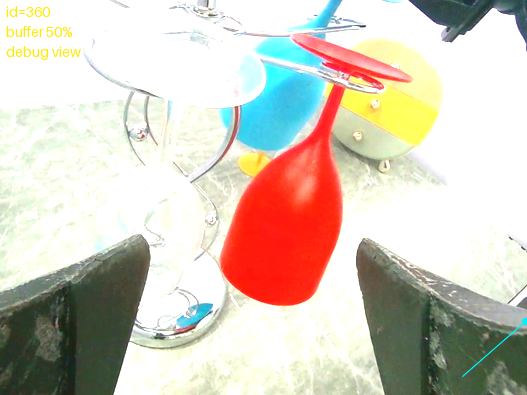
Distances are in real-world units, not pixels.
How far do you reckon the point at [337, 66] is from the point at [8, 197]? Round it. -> Around 49 centimetres.
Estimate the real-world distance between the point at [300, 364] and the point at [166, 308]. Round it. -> Around 17 centimetres.
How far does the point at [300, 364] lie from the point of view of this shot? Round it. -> Around 41 centimetres.
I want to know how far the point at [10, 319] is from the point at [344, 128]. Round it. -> Around 76 centimetres.
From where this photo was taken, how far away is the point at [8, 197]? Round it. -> Around 48 centimetres.
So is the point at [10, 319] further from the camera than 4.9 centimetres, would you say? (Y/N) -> Y.
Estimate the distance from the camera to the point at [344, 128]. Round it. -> Around 77 centimetres.
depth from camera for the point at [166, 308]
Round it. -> Around 40 centimetres.
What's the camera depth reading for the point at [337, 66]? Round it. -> Around 18 centimetres.
